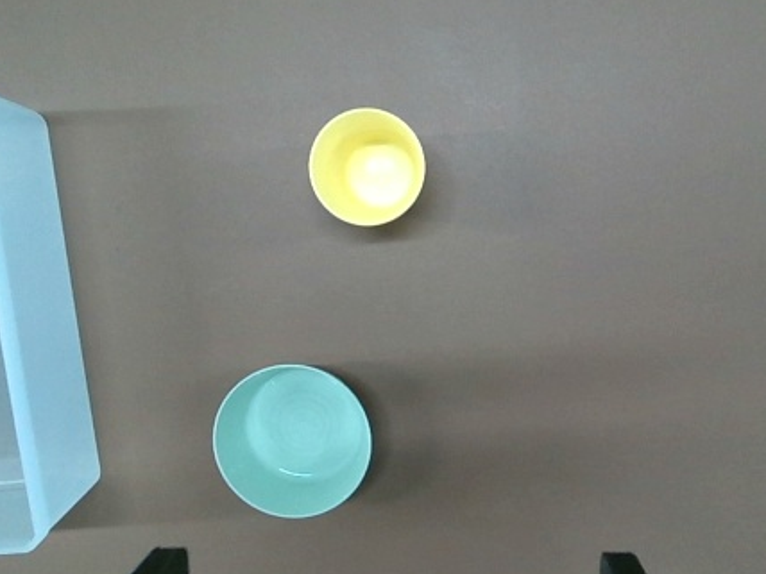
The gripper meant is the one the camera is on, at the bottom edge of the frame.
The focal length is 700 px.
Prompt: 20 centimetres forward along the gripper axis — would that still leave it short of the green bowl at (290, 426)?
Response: Yes

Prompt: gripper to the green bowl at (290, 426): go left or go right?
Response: Left

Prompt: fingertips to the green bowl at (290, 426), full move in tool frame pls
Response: 11.4 centimetres to the left, 7.5 centimetres down, 39.5 centimetres forward

